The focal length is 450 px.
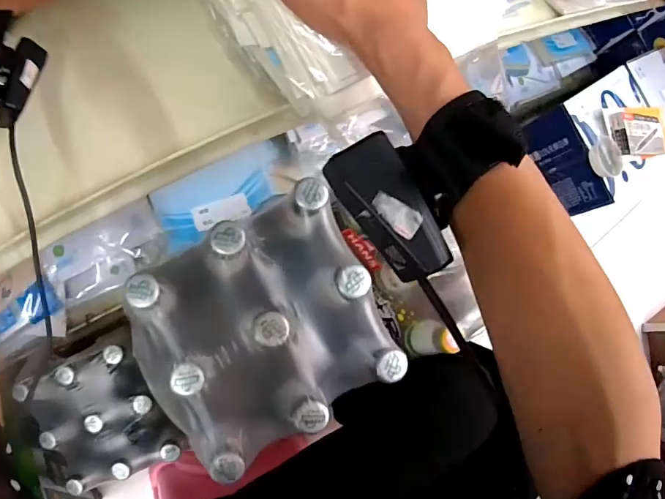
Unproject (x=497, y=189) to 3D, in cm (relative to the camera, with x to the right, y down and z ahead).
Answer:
(7.1, -2.6, 18.4)

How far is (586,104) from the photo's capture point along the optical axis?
632mm

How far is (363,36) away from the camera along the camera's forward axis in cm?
21.2

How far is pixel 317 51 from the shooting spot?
9.58 inches

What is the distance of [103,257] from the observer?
55.0 centimetres

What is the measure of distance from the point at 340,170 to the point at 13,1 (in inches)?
14.17

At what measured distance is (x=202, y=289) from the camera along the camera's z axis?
1.165 ft

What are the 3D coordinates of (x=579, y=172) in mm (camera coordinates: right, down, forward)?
(401, -124, 642)

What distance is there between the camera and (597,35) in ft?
3.148

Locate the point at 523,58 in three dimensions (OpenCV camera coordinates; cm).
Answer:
(40.3, -38.6, 81.1)

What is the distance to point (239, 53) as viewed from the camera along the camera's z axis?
1.180ft

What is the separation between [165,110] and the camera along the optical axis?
34.4cm

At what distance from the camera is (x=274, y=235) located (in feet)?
1.129
